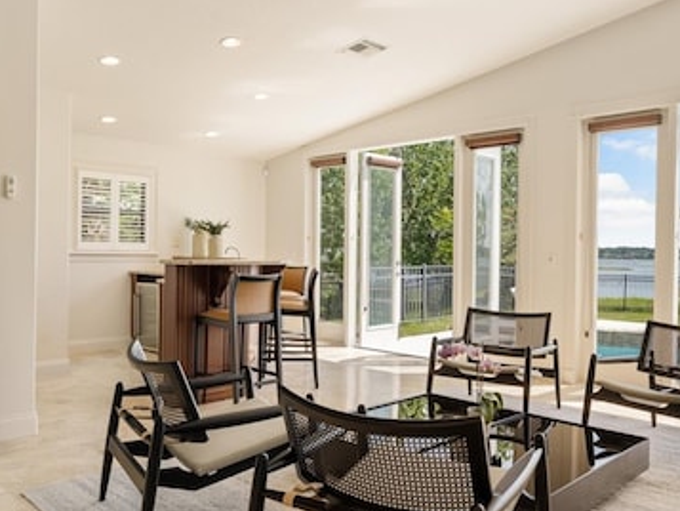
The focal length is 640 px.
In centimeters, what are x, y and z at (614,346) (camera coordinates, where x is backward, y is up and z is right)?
(-543, -77, 231)

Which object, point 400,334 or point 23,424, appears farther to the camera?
point 400,334

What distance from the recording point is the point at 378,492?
1.72 metres

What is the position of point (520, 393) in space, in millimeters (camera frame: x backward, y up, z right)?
(-5014, -1082, 1412)

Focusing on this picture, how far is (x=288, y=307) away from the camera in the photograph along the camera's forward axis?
524 centimetres

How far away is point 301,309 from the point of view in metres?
5.23

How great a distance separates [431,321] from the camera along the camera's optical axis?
7430mm

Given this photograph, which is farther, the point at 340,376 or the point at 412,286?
the point at 412,286

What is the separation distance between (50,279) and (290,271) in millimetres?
2089

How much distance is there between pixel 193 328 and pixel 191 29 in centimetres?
214

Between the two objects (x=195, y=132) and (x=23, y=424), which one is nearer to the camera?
(x=23, y=424)

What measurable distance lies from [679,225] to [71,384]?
16.2ft

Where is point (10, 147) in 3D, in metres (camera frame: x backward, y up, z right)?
(-3.57, 0.60, -1.85)

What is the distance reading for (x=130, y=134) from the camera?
6.86 meters

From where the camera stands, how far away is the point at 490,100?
19.3ft

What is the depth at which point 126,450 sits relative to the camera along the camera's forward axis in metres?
2.55

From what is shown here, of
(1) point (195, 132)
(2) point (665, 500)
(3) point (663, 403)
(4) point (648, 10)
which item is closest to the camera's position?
(2) point (665, 500)

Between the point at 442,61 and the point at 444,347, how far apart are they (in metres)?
2.67

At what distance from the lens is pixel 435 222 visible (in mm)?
8711

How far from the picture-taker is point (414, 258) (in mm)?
8358

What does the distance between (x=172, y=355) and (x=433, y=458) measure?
3.34 metres

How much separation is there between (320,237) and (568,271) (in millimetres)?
3193

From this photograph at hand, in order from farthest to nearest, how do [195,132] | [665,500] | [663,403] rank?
1. [195,132]
2. [663,403]
3. [665,500]
